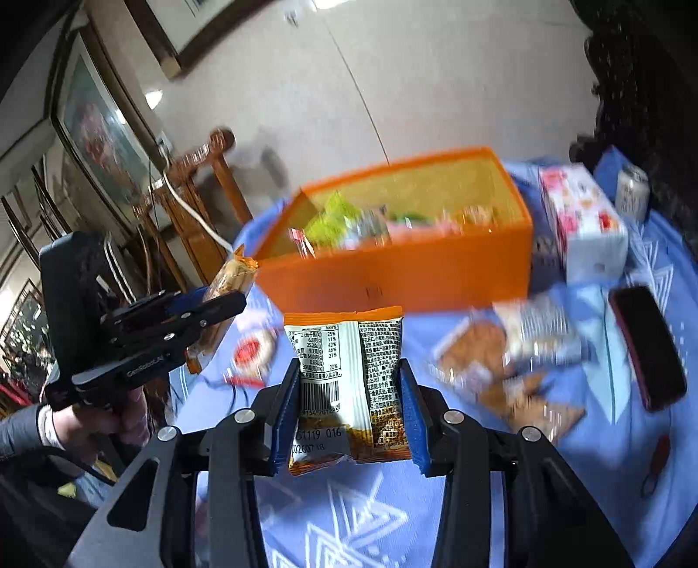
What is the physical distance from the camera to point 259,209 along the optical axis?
76.8 cm

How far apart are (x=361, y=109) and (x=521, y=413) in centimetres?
56.1

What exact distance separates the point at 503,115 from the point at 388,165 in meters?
0.261

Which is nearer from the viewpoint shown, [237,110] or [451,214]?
[451,214]

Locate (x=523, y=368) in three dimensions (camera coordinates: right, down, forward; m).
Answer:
(0.153, 0.063, 0.196)

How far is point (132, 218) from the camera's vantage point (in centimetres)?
103.8

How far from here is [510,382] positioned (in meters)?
0.199

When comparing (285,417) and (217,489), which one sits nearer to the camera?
(217,489)

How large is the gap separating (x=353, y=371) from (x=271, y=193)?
71.2 cm

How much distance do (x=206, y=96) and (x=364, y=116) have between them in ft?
1.445

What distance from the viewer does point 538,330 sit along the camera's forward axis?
0.602ft

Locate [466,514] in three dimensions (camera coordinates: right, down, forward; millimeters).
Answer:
(25, 47, 40)

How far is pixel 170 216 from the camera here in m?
0.712

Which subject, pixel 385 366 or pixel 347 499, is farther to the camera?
pixel 347 499

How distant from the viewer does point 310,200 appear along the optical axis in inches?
18.63

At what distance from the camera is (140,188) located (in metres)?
0.839

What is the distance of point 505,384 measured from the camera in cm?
20.2
